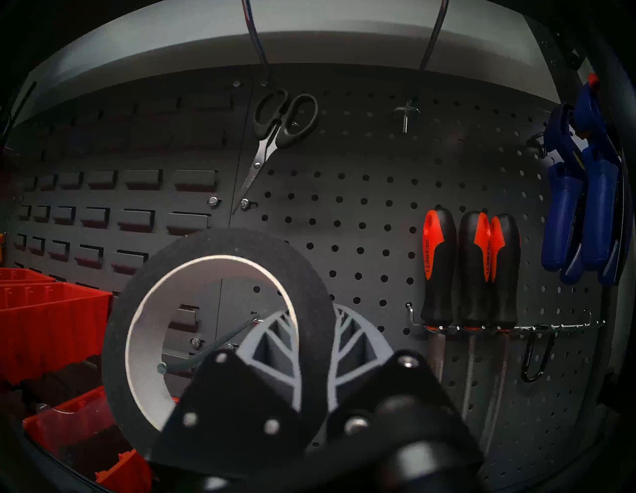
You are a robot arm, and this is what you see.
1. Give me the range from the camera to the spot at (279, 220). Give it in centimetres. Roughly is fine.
The depth is 25 centimetres.
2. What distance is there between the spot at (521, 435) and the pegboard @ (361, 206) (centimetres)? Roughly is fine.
32 centimetres or so.
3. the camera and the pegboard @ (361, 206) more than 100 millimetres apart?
Yep
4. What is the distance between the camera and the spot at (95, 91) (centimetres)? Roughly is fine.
That's 30 centimetres.
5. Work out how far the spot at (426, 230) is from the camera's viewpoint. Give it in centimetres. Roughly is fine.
The camera is 22 centimetres from the spot at (426, 230).
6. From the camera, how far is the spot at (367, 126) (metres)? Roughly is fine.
Around 0.26 metres.
